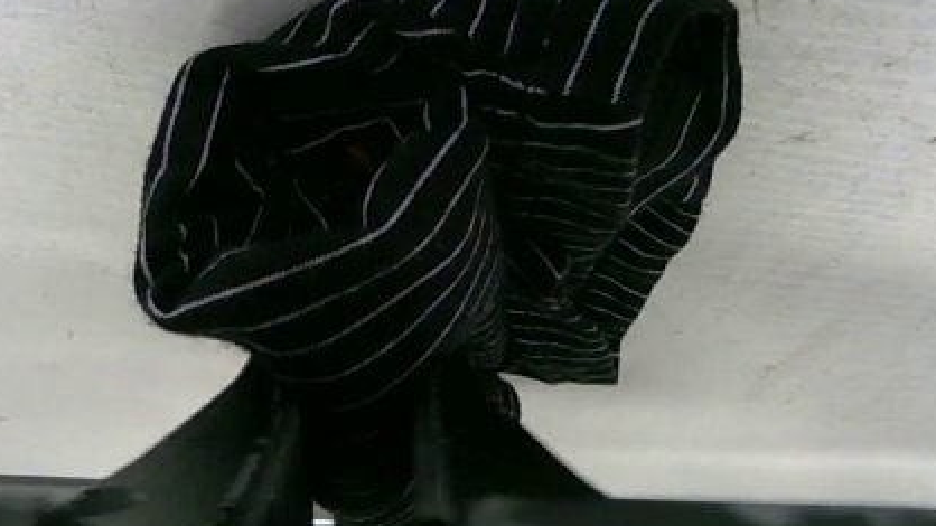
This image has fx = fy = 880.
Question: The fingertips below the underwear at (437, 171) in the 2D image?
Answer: Yes.

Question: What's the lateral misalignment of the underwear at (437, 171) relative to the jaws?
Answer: 8 millimeters to the right.

